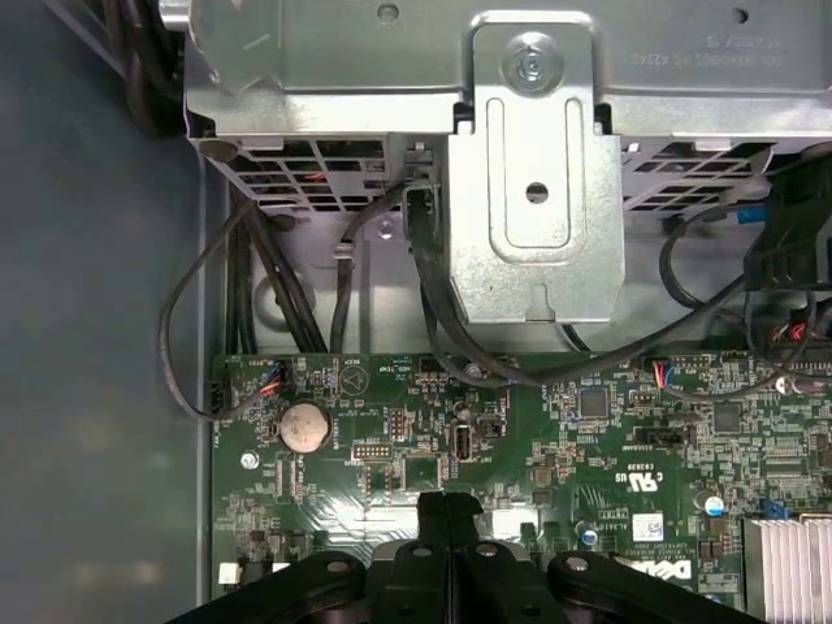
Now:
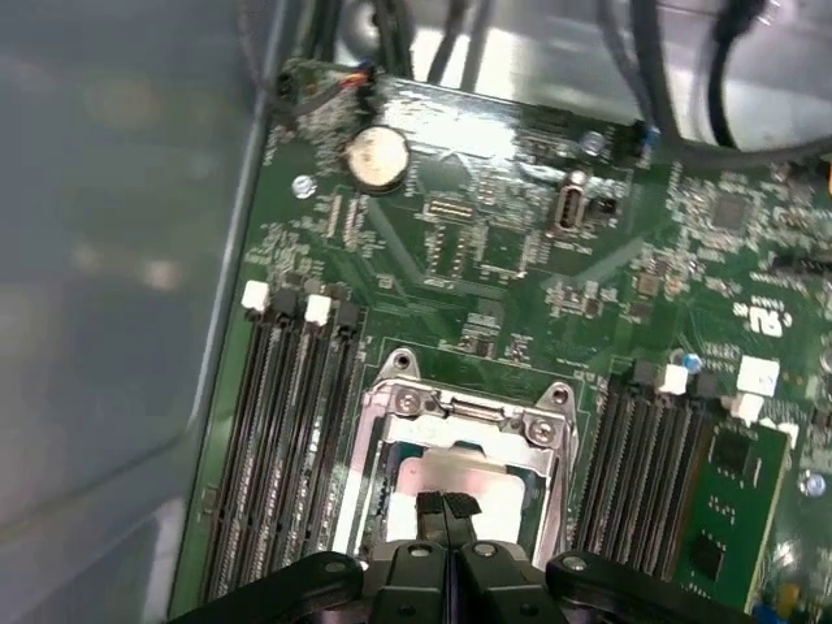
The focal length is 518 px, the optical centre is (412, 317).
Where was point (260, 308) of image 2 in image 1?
[234, 581]
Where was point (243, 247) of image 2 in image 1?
[211, 519]
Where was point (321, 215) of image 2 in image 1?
[269, 479]
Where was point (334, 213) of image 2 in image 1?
[279, 476]
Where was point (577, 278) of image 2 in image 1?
[486, 484]
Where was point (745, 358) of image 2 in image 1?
[634, 515]
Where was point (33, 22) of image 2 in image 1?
[33, 568]
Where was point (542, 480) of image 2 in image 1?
out of view
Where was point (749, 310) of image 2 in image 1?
[628, 476]
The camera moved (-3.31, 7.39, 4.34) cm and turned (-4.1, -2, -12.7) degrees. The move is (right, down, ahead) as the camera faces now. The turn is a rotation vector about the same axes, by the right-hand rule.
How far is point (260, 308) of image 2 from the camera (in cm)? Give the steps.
In image 1: (234, 581)
Lens distortion: small
With the camera's turn undone = (234, 581) rotated by (4.1, 2, 12.7) degrees = (212, 492)
Shift in y = 492 - 308 = 184 px
Pixels from centre = 492 - 317 = 175 px
Depth = (focal length × move down - pixels from centre × move ahead) / shift = (518 × 7.39 - 175 × 4.34) / 184 = (3828.02 - 759.5) / 184 = 3068.52 / 184 = 16.7 cm
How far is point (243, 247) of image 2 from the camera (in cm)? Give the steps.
In image 1: (211, 519)
Lens distortion: small
With the camera's turn undone = (211, 519) rotated by (4.1, 2, 12.7) degrees = (202, 430)
Shift in y = 430 - 247 = 183 px
Pixels from centre = 430 - 317 = 113 px
Depth = (focal length × move down - pixels from centre × move ahead) / shift = (518 × 7.39 - 113 × 4.34) / 183 = (3828.02 - 490.42) / 183 = 3337.6 / 183 = 18.2 cm
